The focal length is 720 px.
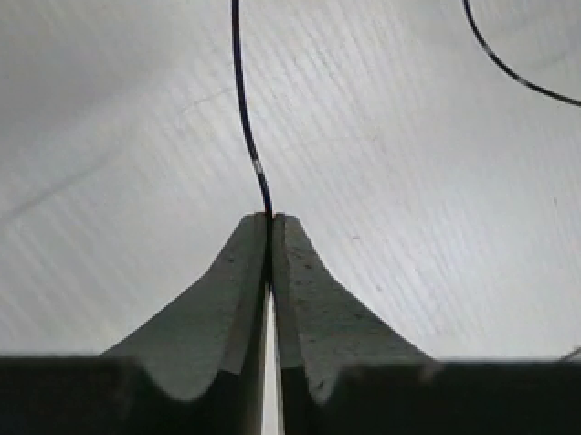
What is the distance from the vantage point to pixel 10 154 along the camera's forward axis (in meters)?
0.197

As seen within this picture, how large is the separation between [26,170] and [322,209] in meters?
0.093

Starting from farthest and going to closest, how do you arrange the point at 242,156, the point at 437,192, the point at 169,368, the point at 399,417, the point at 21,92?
the point at 437,192, the point at 242,156, the point at 21,92, the point at 169,368, the point at 399,417

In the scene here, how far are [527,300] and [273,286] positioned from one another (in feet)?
0.656

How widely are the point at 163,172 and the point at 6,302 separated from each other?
0.062 meters

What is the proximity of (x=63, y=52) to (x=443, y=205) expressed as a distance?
0.136 m

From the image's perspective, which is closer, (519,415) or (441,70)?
(519,415)

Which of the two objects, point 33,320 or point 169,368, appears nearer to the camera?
point 169,368

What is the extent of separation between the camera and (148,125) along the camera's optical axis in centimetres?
20.6

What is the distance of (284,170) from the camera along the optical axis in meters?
0.227

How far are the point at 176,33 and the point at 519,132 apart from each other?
125mm

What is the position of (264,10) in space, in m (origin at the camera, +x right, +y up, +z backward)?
(-0.009, 0.059, -0.202)

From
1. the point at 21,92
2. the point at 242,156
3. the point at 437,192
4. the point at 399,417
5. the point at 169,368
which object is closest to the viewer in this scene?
the point at 399,417

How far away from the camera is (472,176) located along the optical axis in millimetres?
250

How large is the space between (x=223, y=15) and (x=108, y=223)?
7.1 cm

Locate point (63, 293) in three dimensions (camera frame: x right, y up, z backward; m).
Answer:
(-0.072, -0.024, -0.221)

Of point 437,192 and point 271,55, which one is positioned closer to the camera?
point 271,55

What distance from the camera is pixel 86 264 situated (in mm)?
219

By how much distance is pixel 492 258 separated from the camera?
0.269 m

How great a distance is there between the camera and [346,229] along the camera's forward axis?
9.57 inches

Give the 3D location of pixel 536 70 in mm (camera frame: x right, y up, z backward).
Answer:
(81, 49, -240)

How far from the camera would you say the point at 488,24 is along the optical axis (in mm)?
227

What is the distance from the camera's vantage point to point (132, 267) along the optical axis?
22.4 cm
